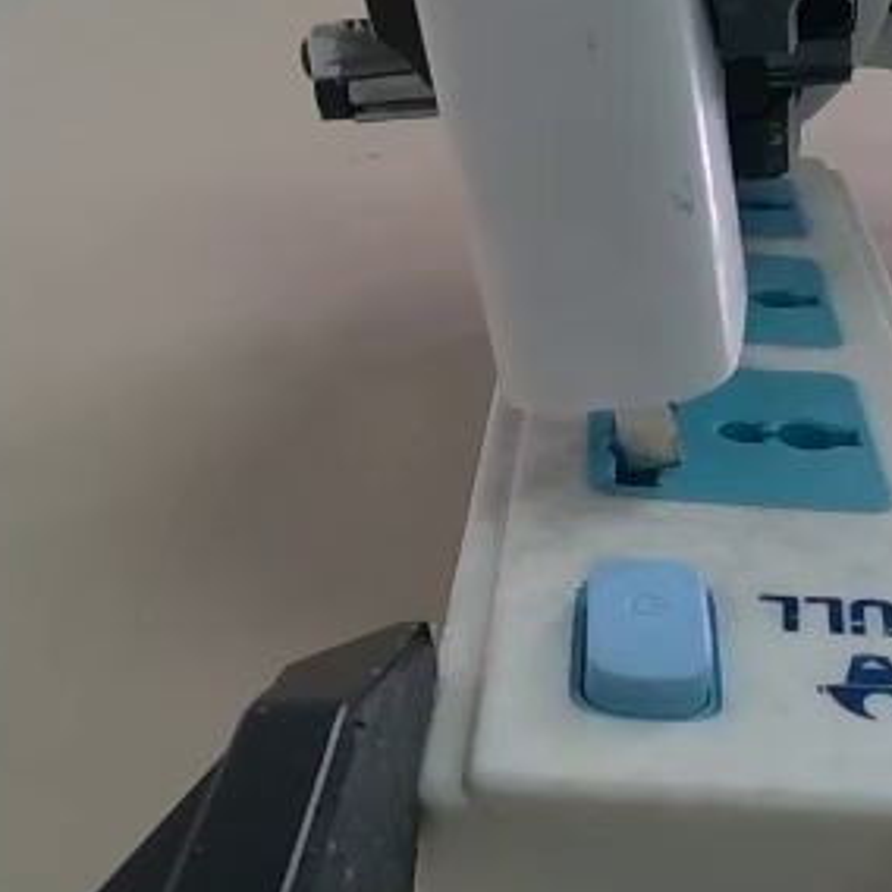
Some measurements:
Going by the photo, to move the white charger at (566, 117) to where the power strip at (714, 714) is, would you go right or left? right
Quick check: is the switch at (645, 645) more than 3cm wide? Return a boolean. false
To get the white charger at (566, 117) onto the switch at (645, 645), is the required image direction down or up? down
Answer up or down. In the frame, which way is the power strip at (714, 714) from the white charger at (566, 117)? down
